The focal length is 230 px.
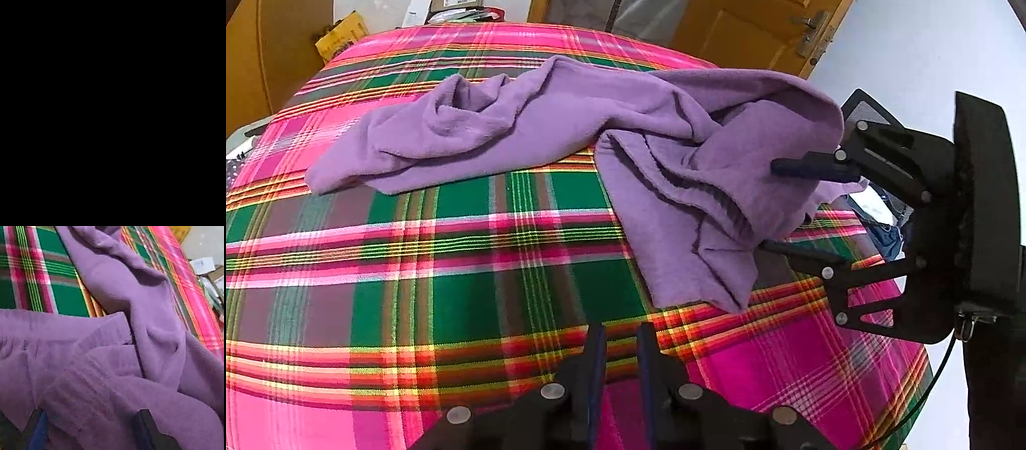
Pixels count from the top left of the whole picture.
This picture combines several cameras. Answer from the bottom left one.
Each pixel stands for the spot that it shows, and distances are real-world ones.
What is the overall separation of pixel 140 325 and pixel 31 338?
3.95 inches

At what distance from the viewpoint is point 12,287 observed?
0.578 feet

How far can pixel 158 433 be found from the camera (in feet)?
0.312

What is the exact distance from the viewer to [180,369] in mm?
193

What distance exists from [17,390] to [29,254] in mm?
138

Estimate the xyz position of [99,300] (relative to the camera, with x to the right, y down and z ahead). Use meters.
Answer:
(-0.013, -0.039, 0.238)

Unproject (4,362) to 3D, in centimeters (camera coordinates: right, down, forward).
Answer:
(-6.2, 1.3, 12.5)

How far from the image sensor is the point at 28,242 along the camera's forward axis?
0.686 ft

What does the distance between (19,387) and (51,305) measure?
0.092 m

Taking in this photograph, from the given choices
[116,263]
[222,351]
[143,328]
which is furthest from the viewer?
[222,351]

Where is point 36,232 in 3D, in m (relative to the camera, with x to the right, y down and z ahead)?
(-0.078, -0.114, 0.223)

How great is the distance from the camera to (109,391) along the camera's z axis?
0.128m

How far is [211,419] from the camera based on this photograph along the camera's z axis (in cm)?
14.2

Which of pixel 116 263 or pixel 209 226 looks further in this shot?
pixel 209 226

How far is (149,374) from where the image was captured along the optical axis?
7.69 inches

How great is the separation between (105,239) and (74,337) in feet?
0.363

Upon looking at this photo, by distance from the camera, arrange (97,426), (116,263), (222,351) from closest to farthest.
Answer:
(97,426)
(116,263)
(222,351)

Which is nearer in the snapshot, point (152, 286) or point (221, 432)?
point (221, 432)

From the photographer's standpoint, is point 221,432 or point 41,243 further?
point 41,243

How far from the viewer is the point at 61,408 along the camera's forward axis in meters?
0.122

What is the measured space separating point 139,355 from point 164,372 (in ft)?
0.086

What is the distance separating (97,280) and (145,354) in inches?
3.46

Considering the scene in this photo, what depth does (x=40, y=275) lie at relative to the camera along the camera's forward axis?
20.3 centimetres
